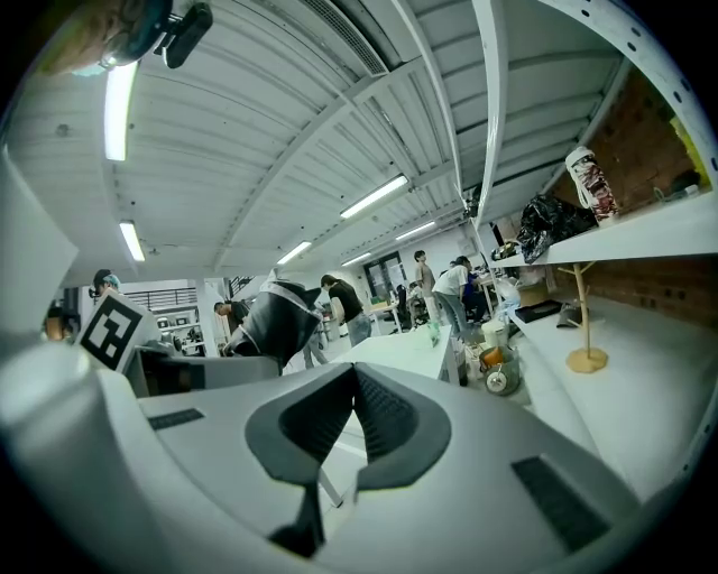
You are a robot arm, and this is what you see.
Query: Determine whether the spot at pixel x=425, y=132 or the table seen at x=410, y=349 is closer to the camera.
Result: the table seen at x=410, y=349
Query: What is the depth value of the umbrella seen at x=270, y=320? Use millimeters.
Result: ~165 mm
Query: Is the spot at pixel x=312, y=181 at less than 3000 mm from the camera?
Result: yes
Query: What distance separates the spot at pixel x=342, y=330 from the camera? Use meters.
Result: ~5.221 m
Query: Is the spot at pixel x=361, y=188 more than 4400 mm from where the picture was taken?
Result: no
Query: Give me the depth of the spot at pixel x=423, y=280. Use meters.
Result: ~3.019 m
